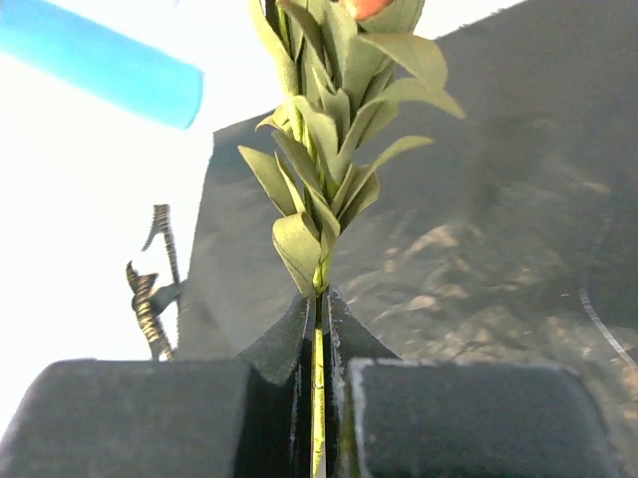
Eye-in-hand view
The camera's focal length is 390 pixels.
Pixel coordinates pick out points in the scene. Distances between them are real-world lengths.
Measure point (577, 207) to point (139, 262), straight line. around 562 millimeters
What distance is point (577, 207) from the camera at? around 204 millimeters
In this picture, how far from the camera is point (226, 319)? around 394 millimeters
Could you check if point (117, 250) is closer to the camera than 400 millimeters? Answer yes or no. no
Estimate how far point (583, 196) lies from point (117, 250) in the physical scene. around 699 millimeters
